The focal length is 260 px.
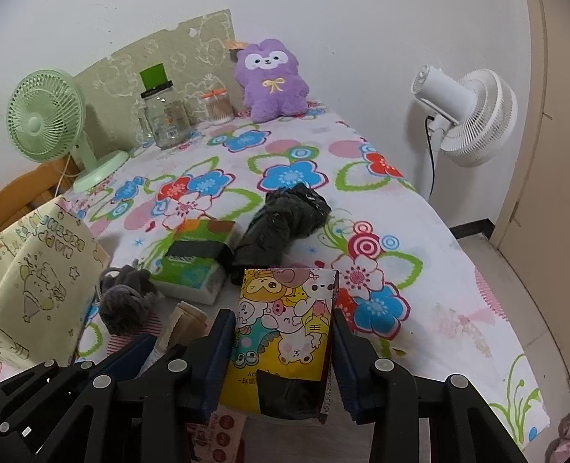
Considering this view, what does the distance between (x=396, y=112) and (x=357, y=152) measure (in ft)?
1.568

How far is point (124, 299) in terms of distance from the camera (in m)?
0.157

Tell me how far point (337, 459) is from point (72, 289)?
0.253m

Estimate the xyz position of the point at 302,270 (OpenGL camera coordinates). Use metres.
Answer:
(0.009, -0.019, -0.128)

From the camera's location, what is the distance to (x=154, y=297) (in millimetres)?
188

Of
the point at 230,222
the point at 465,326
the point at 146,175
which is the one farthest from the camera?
the point at 146,175

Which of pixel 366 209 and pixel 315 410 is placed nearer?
pixel 315 410

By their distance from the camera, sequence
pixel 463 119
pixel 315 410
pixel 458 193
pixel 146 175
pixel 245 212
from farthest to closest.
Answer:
pixel 458 193 > pixel 463 119 > pixel 146 175 > pixel 245 212 > pixel 315 410

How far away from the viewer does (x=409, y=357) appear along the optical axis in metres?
0.130

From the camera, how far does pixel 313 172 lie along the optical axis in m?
0.303

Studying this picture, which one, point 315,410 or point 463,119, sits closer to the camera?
point 315,410

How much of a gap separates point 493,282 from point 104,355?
4.317ft

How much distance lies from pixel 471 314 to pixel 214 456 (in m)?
0.187

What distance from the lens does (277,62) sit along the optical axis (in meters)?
0.463

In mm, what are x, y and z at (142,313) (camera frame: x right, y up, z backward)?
(-109, -61, -168)

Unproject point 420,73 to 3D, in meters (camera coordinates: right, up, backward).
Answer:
(0.342, 0.409, -0.501)

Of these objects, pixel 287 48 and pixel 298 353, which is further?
pixel 287 48

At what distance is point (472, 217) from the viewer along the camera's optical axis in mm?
1008

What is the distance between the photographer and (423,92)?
48.3 centimetres

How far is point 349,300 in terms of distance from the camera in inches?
6.70

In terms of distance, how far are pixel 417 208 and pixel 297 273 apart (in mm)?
165

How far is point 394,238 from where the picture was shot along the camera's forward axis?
8.03 inches

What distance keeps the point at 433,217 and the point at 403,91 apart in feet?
1.977
